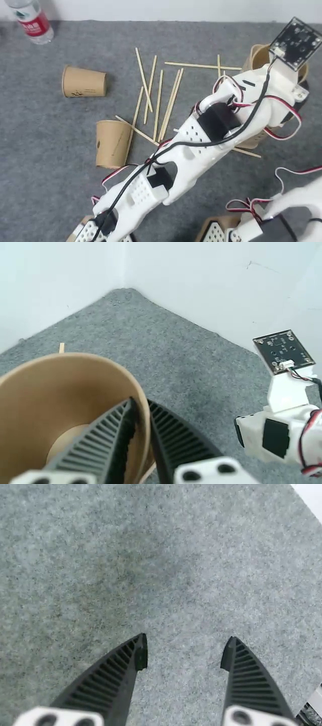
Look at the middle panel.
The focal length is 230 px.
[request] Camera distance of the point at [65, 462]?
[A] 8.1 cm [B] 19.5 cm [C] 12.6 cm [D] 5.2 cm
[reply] A
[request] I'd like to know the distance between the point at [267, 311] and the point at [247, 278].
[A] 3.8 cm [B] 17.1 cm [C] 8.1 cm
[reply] C
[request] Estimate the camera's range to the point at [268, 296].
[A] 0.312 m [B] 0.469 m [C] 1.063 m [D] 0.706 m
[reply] B
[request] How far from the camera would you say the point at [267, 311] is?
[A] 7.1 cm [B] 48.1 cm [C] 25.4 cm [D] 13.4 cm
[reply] B
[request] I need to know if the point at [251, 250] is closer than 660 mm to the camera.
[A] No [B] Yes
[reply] B
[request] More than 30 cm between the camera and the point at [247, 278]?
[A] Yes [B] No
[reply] A
